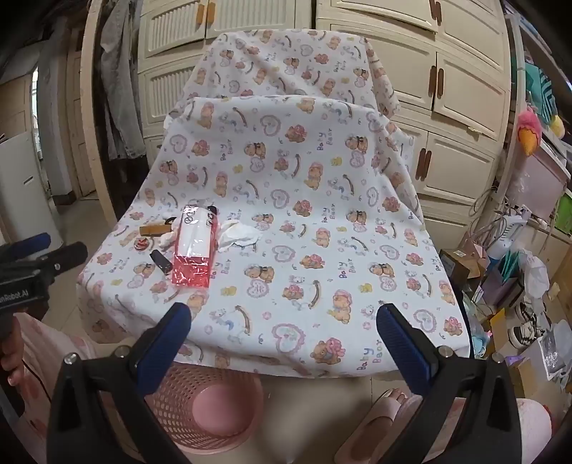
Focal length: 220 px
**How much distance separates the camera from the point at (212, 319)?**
roughly 21.2 cm

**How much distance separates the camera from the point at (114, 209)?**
roughly 55.4 cm

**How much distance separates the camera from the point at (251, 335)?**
roughly 20.1 cm

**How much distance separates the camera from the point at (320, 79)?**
roughly 40.7 cm

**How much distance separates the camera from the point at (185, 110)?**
roughly 30.6 cm

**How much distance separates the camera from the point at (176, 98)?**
roughly 51.2 cm

